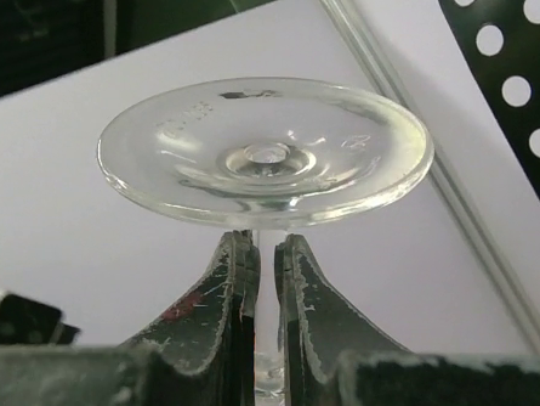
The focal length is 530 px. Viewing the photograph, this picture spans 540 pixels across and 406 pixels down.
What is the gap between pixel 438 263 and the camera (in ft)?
2.62

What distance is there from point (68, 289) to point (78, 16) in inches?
82.02

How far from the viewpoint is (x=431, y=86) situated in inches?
30.41

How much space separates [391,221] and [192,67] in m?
0.37

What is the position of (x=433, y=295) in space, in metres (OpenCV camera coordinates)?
(0.245, 0.138, 0.784)

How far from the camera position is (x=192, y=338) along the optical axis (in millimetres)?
79

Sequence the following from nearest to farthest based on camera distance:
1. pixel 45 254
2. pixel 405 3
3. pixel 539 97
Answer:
pixel 539 97
pixel 45 254
pixel 405 3

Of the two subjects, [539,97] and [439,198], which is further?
[439,198]

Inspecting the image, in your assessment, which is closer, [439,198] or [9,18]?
[439,198]

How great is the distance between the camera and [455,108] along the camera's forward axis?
2.469ft

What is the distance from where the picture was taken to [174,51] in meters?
0.76

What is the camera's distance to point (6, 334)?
12.61 inches

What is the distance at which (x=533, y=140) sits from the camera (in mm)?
375

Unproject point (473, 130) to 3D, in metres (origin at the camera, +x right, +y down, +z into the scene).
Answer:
(0.295, -0.104, 0.743)

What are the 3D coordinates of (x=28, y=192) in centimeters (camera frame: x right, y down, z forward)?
(-30.4, -1.4, 67.0)

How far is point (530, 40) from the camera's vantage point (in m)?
0.35

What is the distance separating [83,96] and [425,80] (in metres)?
0.49

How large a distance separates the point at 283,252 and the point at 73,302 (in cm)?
59.5

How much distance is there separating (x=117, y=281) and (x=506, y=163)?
1.793 feet

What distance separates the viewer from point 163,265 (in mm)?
694

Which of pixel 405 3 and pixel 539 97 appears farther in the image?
pixel 405 3

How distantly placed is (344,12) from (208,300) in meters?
0.81

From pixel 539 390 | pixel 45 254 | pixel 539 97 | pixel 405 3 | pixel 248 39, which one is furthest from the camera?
pixel 248 39
